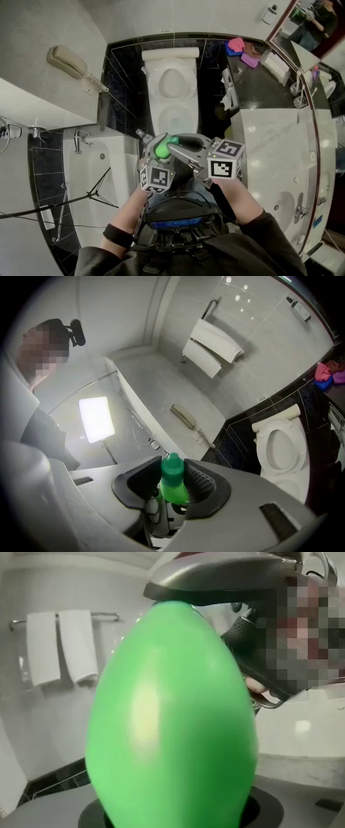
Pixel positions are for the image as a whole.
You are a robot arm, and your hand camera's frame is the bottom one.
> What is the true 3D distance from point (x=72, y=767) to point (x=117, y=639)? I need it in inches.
30.7 inches
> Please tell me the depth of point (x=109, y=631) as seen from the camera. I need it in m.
0.773 metres
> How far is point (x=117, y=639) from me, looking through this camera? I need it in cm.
80.3 centimetres
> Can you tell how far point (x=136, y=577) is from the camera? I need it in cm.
95.5 centimetres
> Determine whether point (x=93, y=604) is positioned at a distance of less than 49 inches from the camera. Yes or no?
Yes
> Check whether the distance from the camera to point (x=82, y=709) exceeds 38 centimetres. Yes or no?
Yes
